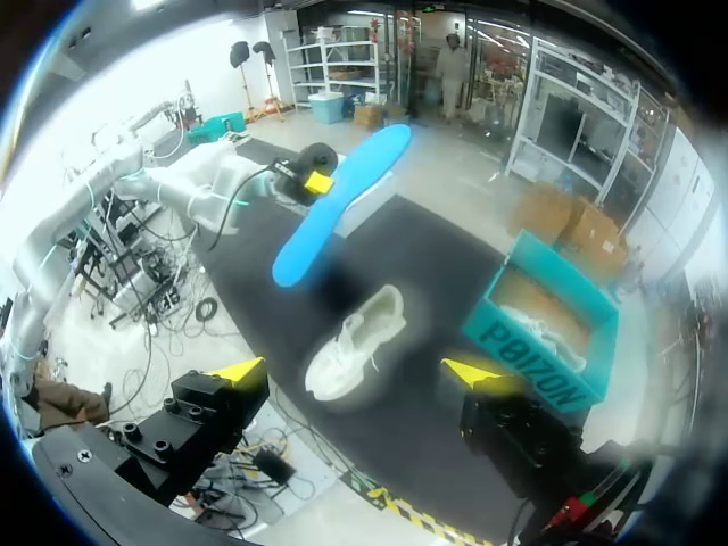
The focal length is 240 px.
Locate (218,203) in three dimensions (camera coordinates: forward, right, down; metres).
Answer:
(0.427, -0.287, -0.152)

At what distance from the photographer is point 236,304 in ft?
2.04

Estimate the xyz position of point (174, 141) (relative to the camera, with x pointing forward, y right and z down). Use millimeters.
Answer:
(1602, -1825, -1346)

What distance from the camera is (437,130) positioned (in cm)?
305.8

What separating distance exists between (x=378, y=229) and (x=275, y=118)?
468.3cm

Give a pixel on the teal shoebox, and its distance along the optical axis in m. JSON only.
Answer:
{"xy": [545, 331], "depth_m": 0.407}

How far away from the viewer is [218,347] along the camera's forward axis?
1.32 metres

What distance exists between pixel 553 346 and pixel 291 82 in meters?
5.61

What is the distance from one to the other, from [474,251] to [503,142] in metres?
3.52

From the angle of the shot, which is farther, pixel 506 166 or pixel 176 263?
pixel 506 166

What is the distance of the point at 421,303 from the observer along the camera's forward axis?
0.59m

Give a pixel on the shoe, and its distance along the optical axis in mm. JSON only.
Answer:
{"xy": [354, 342], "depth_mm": 452}

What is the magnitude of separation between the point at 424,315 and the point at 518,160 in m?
2.71

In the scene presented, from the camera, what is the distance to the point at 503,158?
7.888 feet

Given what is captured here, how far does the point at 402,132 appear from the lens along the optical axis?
0.25 meters

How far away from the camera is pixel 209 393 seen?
6.1cm

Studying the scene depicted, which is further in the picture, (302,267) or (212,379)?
(302,267)

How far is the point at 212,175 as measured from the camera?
1051 millimetres

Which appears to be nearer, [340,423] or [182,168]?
[340,423]
